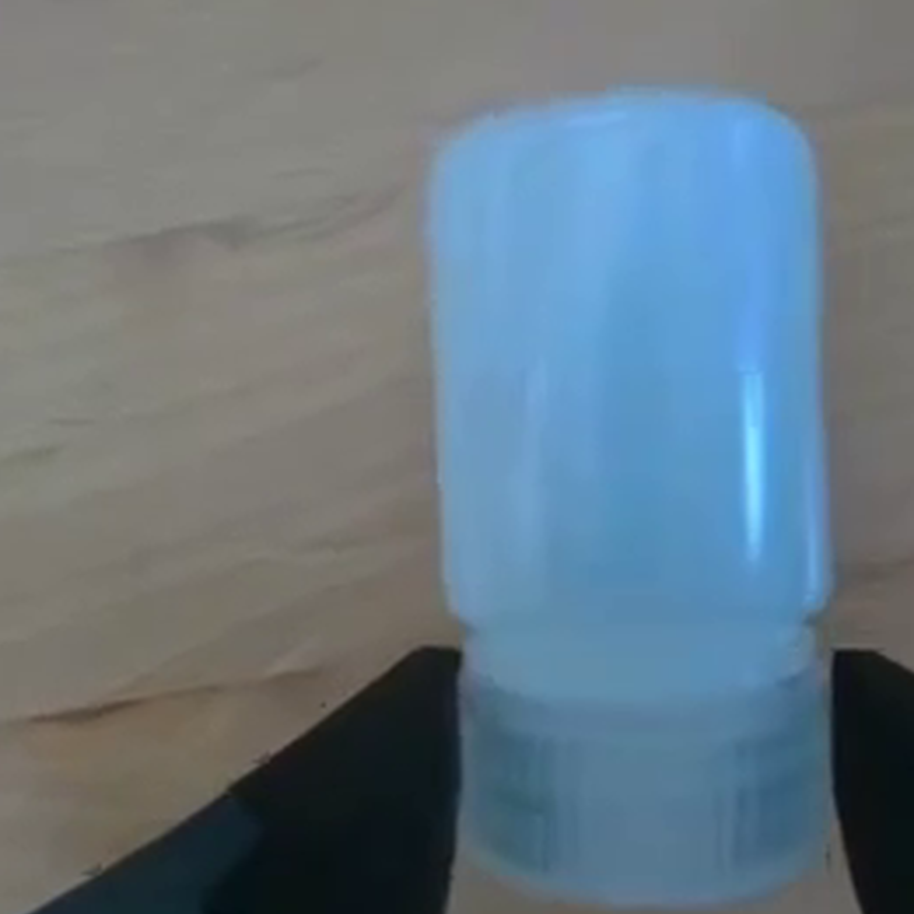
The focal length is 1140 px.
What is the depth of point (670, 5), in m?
0.12
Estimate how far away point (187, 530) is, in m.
0.12
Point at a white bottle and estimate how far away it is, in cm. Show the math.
Location: (625, 201)
Endpoints: (616, 92), (652, 904)
Size in the image = sqrt((652 - 616)^2 + (904 - 92)^2) = 813 px
Physical size: about 6.9 cm
Distance = focal length * physical size / size in the image = 1140 * 6.9 / 813 = 9.7 cm
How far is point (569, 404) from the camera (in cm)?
9.5
